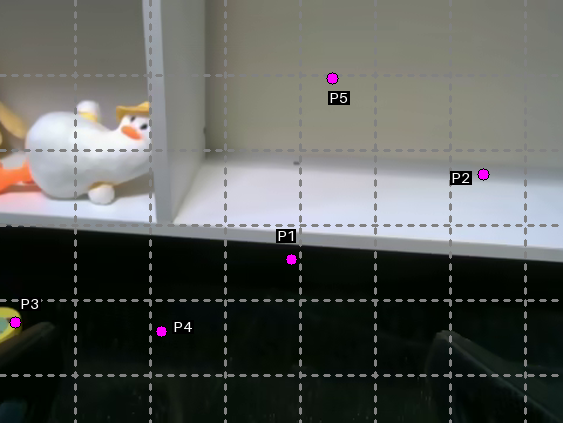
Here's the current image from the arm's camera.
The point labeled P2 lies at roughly 436 millimeters from the camera.
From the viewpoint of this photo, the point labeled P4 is 317 millimeters away.
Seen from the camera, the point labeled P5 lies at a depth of 417 millimeters.
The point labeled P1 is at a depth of 419 millimeters.
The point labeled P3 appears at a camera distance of 294 millimeters.
